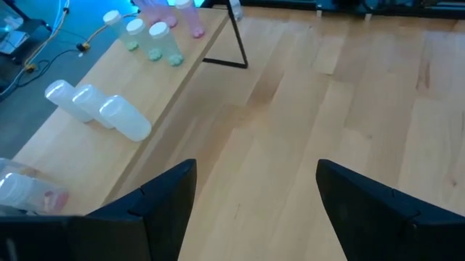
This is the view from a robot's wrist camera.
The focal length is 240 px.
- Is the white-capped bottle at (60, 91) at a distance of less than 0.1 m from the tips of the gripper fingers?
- Nope.
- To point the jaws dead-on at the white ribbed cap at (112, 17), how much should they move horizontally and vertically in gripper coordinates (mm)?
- Left: 204 mm; up: 102 mm.
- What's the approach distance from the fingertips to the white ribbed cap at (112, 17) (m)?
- ~0.310 m.
